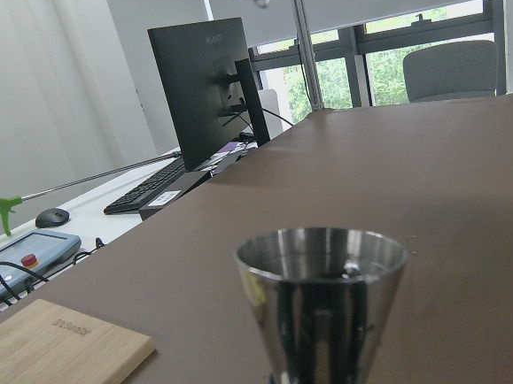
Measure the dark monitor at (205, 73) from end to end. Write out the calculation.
Actual size: about 31.4 cm
Endpoints: (193, 23), (224, 144)
Apparent size = sqrt((224 - 193)^2 + (144 - 23)^2) = 125 px
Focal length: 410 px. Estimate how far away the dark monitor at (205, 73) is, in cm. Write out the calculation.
Depth = focal length * actual size / apparent size = 410 * 31.4 / 125 = 103.0 cm
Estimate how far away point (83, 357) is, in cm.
43.6
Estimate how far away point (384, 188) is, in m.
0.710
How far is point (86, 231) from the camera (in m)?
1.084
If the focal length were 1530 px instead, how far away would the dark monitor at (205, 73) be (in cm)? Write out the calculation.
Depth = focal length * actual size / apparent size = 1530 * 31.4 / 125 = 384.3 cm
